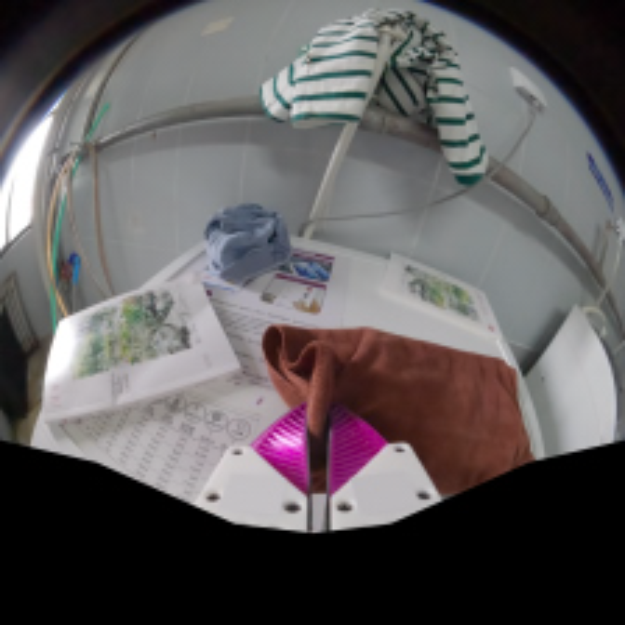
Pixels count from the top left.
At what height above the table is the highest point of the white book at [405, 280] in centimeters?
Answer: approx. 1.6 cm
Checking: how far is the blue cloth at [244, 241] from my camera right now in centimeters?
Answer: approx. 35.0 cm
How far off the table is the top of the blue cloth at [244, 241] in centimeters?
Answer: approx. 5.9 cm
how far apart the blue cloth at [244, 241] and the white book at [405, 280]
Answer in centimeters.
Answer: approx. 27.8 cm
